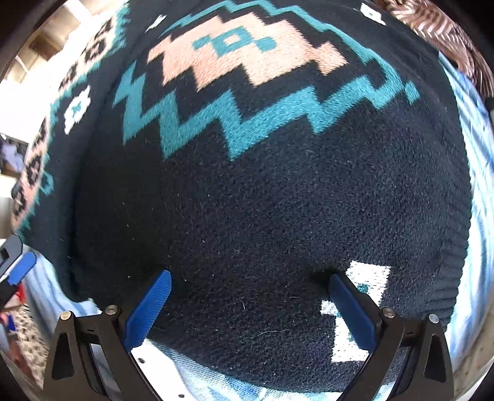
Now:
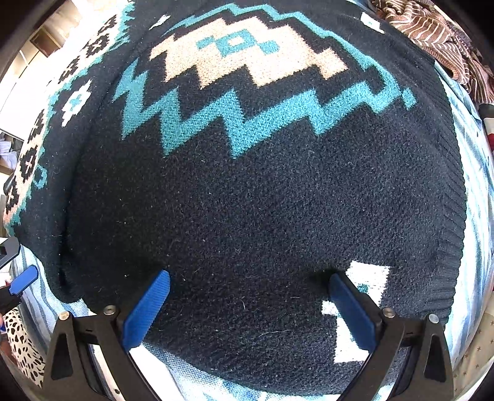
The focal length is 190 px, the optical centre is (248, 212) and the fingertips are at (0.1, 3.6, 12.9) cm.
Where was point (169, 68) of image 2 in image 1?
[166, 71]
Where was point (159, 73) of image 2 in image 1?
[156, 76]
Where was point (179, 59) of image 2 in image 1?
[176, 61]
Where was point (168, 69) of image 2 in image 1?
[165, 72]
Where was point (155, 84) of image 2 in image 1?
[153, 87]
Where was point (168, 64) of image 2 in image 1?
[165, 67]
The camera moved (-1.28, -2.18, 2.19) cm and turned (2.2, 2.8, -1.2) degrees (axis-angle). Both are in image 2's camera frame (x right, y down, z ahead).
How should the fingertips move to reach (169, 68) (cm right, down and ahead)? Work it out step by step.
Same point in image 1: (166, 71)
Lens distortion: too large to triangulate
Depth ≈ 13.6 cm
Right of the camera ≈ -7.9 cm
Down from the camera ≈ -14.4 cm
Offset = (right, down, depth) - fingertips = (-7.9, -14.4, 13.6) - (0.1, 3.6, 12.9) = (-8.0, -18.0, 0.7) cm
If I closed now, would that point be between the fingertips? no
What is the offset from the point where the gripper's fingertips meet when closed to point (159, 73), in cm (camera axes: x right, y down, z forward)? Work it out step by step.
Same point in image 1: (156, 76)
Lens distortion: too large to triangulate
Depth ≈ 13.7 cm
Right of the camera ≈ -9.1 cm
Down from the camera ≈ -14.2 cm
Offset = (right, down, depth) - fingertips = (-9.1, -14.2, 13.7) - (0.1, 3.6, 12.9) = (-9.2, -17.8, 0.8) cm
If I closed now, would that point be between the fingertips? no
